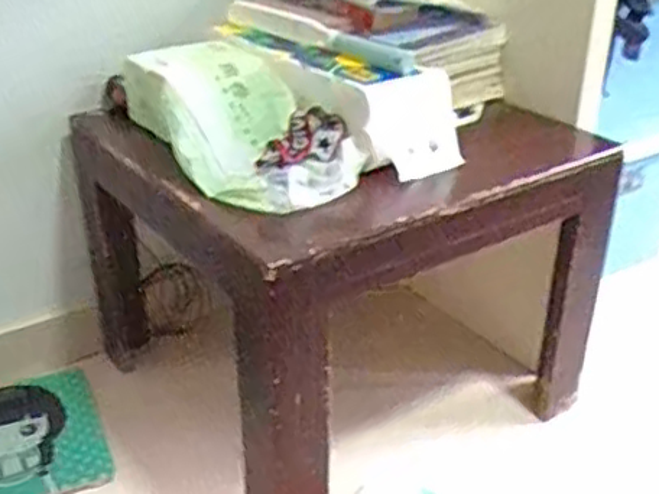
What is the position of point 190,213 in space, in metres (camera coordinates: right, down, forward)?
(-0.169, -0.041, 0.989)

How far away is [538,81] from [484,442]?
545 mm

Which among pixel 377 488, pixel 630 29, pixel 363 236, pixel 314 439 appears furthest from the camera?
pixel 630 29

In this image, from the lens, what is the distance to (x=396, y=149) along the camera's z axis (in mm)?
1012

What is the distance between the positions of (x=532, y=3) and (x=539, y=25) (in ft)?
0.163

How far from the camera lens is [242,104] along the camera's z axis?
111.9 centimetres

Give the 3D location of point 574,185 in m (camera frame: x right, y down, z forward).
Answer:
(0.309, -0.078, 1.055)

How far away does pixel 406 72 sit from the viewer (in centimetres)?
103.3

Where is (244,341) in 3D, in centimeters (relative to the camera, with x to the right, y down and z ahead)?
(-9.9, 11.0, 95.7)

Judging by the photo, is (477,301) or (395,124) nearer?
(395,124)

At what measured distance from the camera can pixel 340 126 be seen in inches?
40.87

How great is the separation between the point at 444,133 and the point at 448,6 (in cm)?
25.8

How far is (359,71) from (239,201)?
0.244 m

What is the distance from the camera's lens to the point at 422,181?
102.4cm

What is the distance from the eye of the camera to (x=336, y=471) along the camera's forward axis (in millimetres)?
1113

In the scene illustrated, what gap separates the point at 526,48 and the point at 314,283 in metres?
0.600

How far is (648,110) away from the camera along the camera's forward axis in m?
1.464

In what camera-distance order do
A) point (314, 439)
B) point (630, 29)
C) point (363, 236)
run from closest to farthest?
point (363, 236), point (314, 439), point (630, 29)

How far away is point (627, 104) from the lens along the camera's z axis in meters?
1.409

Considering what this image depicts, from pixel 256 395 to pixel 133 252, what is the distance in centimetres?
36.4

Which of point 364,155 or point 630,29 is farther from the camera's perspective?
point 630,29

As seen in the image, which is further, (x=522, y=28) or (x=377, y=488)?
(x=522, y=28)

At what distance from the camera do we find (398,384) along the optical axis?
126.1 centimetres
